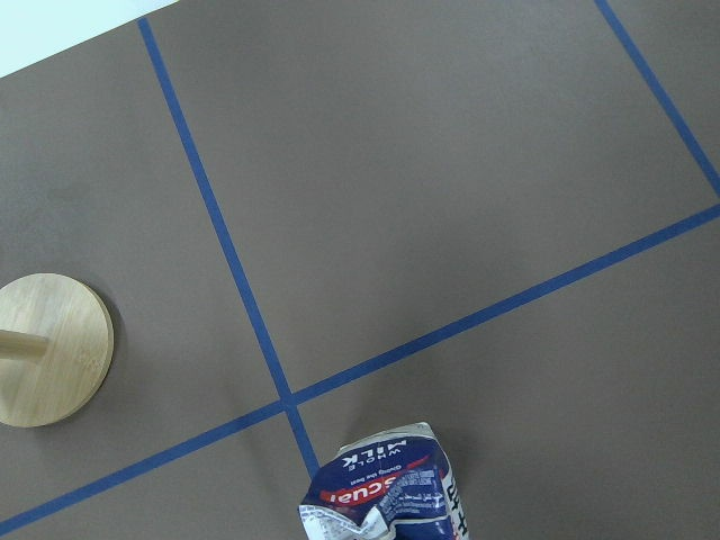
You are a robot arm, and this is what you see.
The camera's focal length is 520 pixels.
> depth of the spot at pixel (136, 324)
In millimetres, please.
445
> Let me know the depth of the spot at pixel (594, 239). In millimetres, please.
433
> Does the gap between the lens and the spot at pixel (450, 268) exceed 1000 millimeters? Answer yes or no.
No
